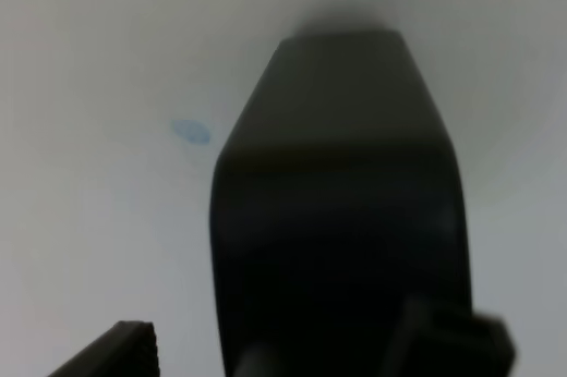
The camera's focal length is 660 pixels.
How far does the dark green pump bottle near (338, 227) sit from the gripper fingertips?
0.035 m
